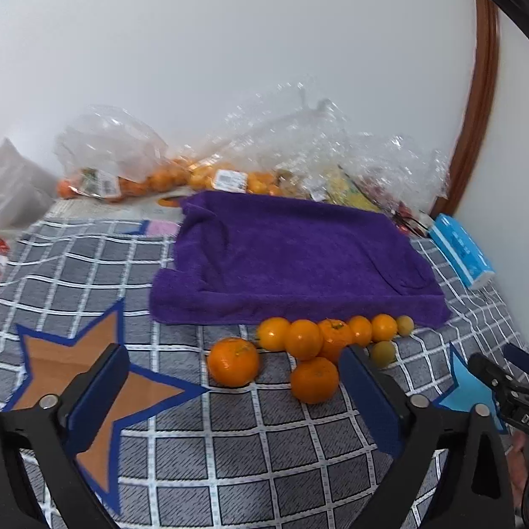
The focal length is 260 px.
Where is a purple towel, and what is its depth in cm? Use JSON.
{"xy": [252, 258], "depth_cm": 32.1}
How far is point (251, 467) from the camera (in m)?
0.149
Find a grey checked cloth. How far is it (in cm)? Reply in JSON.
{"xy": [249, 457], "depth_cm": 15.5}
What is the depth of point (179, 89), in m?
0.387
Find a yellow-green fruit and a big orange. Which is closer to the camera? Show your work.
Yellow-green fruit: pixel (383, 350), depth ~ 22.2 cm
Big orange: pixel (233, 359), depth ~ 19.2 cm
Depths: 19.2 < 22.2
Answer: big orange
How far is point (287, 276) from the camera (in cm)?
30.7
